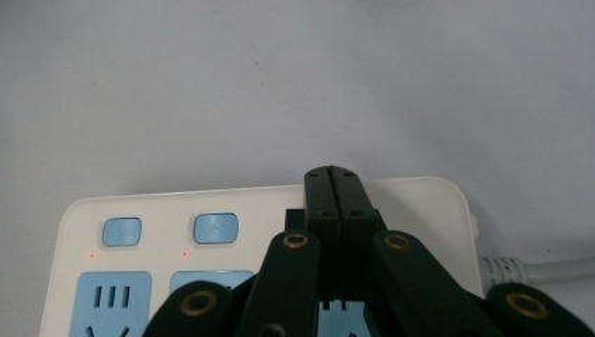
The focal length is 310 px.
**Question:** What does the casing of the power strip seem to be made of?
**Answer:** The casing seems to be made of hard plastic.

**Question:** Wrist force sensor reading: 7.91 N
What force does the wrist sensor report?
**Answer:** 7.91 N

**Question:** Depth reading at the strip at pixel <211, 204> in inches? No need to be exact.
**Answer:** about 5 inches

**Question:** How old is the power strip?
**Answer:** Can't tell from the photo.

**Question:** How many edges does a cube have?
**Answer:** Twelve edges.

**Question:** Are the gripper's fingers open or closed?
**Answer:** The gripper's fingers look closed, with their tips together.

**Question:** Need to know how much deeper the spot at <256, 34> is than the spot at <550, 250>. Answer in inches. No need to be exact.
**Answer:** about 2 inches

